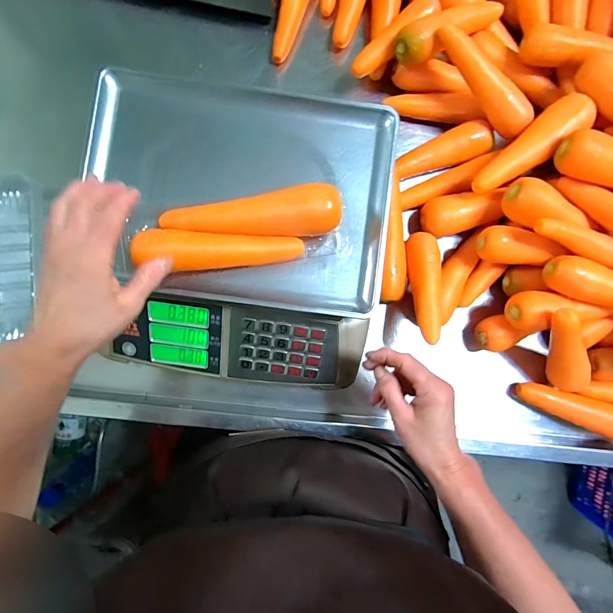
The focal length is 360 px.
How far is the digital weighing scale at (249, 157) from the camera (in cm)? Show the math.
Edge pixels: (247, 88), (247, 381)
Actual size ≈ 35.2 cm
Size in pixels = 381 − 88 = 293 px
Depth = focal length × actual size / size in pixels = 360 × 35.2 / 293 = 43.2 cm
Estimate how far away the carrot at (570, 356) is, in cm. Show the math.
Edge pixels: (568, 308), (568, 392)
Actual size ≈ 10.6 cm
Size in pixels = 392 − 308 = 84 px
Depth = focal length × actual size / size in pixels = 360 × 10.6 / 84 = 45.4 cm
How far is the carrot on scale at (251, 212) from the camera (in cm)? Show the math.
Edge pixels: (161, 227), (342, 198)
Actual size ≈ 19.6 cm
Size in pixels = √((342 − 161)² + (227 − 198)²) = 183 px
Depth = focal length × actual size / size in pixels = 360 × 19.6 / 183 = 38.6 cm
